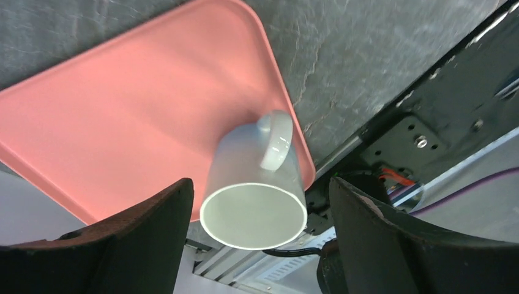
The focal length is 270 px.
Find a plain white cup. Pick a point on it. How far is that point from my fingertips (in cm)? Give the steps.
Where the fingertips would meet: at (260, 181), depth ≈ 14.9 cm
Plain white cup: at (253, 209), depth ≈ 25.9 cm
Ahead = object depth − fingertip depth = 25.9 − 14.9 = 11.0 cm
Right of the fingertips ≈ -0.8 cm
Down from the fingertips ≈ 4.2 cm
Distance = √(ahead² + right² + down²) = √(11.0² + (-0.8)² + 4.2²) = 11.8 cm
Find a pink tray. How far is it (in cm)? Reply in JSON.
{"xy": [115, 122], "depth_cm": 26.1}
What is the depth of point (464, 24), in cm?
20.7
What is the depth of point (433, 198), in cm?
32.9
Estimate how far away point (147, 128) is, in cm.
26.6
